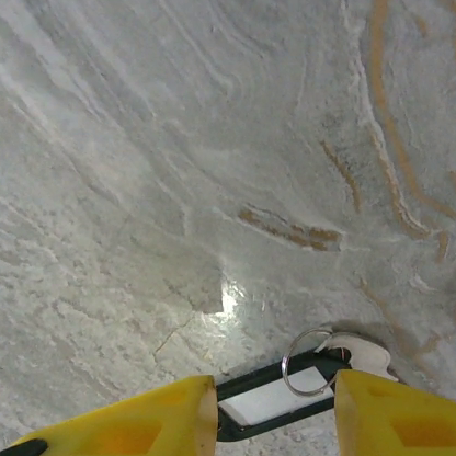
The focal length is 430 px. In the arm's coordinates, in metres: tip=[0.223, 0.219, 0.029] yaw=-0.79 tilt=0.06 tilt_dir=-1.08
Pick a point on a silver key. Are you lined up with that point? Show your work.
Silver key: pixel (364, 352)
Spot straight below the gripper: (271, 339)
Offset right in the image ≈ 0.024 m
Offset up in the image ≈ -0.006 m
Image right, in the arm's axes = (cos(yaw), sin(yaw)) = (cos(-0.79), sin(-0.79)) = (0.704, -0.710)
Image up, in the arm's axes = (-sin(yaw), cos(yaw)) = (0.710, 0.704)
Move = offset right × image right + offset up × image up = 0.024 × (0.704, -0.710) + (-0.006) × (0.710, 0.704) = (0.013, -0.021) m
Target = tip + move = (0.223, 0.219) + (0.013, -0.021) = (0.236, 0.198) m
Length of the move = √(0.013² + (-0.021)²) = 0.025 m
Lined up (within 0.02 m)? 0.025 ≥ 0.02, so no
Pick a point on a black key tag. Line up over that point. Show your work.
Black key tag: pixel (276, 394)
Spot straight below the gripper: (271, 339)
Offset right in the image ≈ 0.001 m
Offset up in the image ≈ -0.021 m
Image right, in the arm's axes = (cos(yaw), sin(yaw)) = (cos(-0.79), sin(-0.79)) = (0.704, -0.710)
Image up, in the arm's axes = (-sin(yaw), cos(yaw)) = (0.710, 0.704)
Move = offset right × image right + offset up × image up = 0.001 × (0.704, -0.710) + (-0.021) × (0.710, 0.704) = (-0.014, -0.015) m
Target = tip + move = (0.223, 0.219) + (-0.014, -0.015) = (0.209, 0.204) m
Length of the move = √((-0.014)² + (-0.015)²) = 0.021 m
Lined up before the move (within 0.02 m)? 0.021 ≥ 0.02, so no
